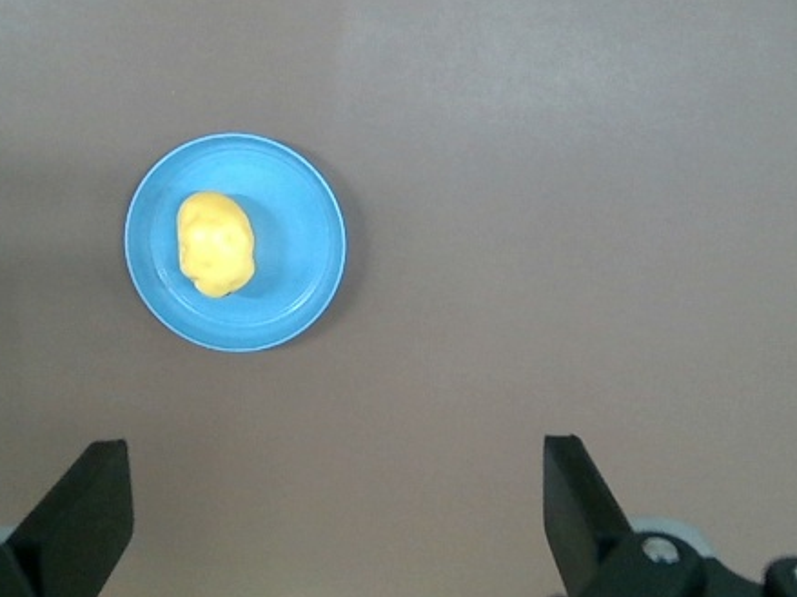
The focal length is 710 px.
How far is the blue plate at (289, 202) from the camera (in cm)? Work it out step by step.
Real span ≈ 19.7 cm
Edges: (126, 242), (345, 242)
Apparent span = 345 − 126 = 219 px
Distance = focal length × real span / apparent span = 710 × 19.7 / 219 = 63.9 cm
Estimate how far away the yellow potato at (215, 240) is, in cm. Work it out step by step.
Real span ≈ 8.8 cm
Edges: (212, 192), (219, 296)
Apparent span = √((219 − 212)² + (296 − 192)²) = 104 px
Distance = focal length × real span / apparent span = 710 × 8.8 / 104 = 60.1 cm
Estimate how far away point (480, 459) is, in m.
0.66
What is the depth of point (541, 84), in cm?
62.3
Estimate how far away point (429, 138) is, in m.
0.63
